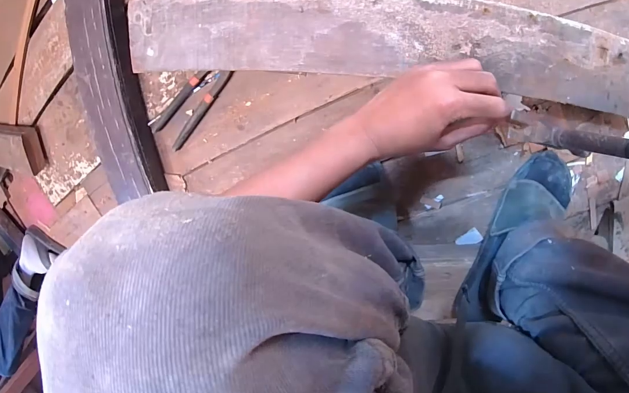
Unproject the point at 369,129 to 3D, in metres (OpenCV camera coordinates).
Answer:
(0.046, -0.056, 0.295)

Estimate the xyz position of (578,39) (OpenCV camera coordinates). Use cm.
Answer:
(28.3, -17.3, 28.1)

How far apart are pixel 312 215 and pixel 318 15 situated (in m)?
0.254

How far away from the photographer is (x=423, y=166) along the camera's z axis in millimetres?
483

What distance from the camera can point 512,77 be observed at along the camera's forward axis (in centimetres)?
32.6

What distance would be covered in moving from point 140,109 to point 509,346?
0.588m

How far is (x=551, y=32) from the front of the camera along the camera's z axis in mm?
287

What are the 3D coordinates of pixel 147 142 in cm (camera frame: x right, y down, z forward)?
(-27.7, -8.4, 53.6)

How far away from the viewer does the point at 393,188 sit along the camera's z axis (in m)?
0.509

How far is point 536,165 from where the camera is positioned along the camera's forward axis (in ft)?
1.360

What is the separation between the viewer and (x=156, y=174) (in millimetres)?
569

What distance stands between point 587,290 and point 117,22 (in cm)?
67.9

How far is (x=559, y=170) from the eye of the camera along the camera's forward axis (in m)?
0.403

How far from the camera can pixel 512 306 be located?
356mm

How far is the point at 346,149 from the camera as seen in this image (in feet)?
0.968

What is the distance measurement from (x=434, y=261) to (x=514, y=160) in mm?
191

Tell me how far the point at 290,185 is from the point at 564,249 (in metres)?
0.285
